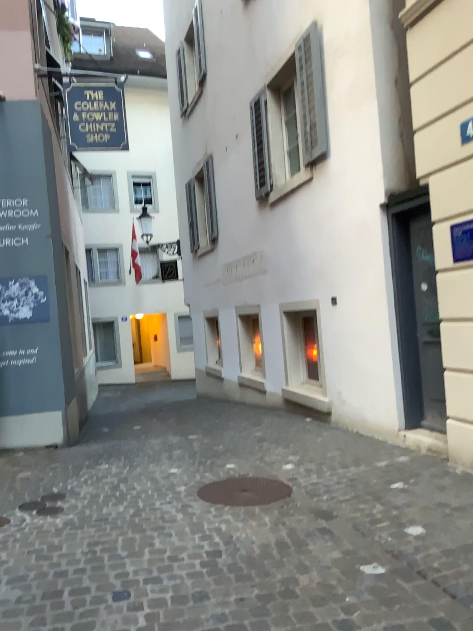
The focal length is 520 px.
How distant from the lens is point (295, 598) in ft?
7.53

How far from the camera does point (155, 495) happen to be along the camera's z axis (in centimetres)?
371

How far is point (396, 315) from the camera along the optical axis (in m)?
4.74

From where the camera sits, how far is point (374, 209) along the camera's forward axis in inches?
190

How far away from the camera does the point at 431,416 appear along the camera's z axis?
4.57 metres

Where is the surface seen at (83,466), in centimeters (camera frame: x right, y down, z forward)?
(-134, 139, 461)

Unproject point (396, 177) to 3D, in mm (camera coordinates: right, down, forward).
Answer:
(1397, -1136, 4523)

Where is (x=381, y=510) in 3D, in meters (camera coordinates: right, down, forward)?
(0.90, 1.24, 3.21)

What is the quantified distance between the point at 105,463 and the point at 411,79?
4.15 m

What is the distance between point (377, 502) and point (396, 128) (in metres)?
3.00

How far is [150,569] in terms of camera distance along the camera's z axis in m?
2.59

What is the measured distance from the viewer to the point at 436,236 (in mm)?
4008

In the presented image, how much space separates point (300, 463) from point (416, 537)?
167cm

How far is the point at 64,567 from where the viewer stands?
263 cm

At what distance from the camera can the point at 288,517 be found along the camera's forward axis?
3221 mm

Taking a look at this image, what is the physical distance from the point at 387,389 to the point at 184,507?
229 centimetres

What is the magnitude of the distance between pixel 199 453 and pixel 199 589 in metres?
2.58

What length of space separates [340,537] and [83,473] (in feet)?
7.72
